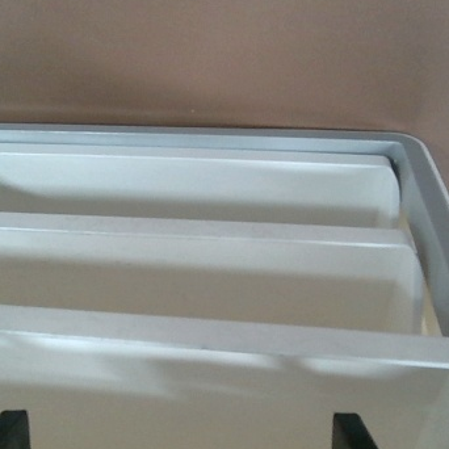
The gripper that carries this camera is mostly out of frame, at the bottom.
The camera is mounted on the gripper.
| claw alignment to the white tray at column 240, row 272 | 22 mm to the right and 46 mm up |
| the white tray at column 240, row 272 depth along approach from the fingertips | 69 mm |
